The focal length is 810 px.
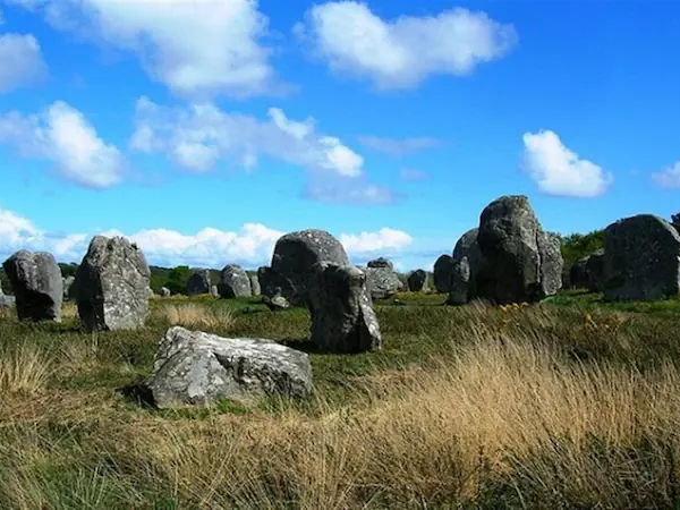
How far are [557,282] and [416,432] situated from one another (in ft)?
56.5

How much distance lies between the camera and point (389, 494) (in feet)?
16.6

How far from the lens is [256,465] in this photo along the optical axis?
5332 mm

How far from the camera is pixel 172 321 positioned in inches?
684

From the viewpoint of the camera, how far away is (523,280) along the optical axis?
20.2 metres

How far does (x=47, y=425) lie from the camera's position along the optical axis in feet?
24.4

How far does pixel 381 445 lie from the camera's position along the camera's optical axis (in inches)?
220

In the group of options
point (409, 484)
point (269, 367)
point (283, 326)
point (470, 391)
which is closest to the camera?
point (409, 484)

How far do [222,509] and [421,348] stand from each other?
7.95 metres

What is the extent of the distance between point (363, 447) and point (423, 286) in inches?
1532

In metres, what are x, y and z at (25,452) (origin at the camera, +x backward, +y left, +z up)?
(-6.15, 2.39, -1.51)

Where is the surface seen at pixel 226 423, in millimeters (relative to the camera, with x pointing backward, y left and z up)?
(-7390, 1038, -1534)

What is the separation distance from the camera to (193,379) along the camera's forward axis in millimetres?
8796

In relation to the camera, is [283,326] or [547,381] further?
[283,326]

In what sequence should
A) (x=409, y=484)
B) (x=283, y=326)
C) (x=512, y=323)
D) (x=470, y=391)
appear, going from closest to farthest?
(x=409, y=484)
(x=470, y=391)
(x=512, y=323)
(x=283, y=326)

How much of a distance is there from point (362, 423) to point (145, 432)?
6.17ft

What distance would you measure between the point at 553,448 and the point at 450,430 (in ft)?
2.36

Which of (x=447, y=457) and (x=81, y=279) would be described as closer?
(x=447, y=457)

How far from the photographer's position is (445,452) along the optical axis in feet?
17.5

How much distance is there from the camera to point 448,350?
443 inches

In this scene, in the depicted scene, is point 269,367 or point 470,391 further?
point 269,367

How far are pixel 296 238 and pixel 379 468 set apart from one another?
20.6 metres

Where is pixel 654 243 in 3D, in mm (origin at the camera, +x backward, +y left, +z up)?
(-23445, -9016, 341)
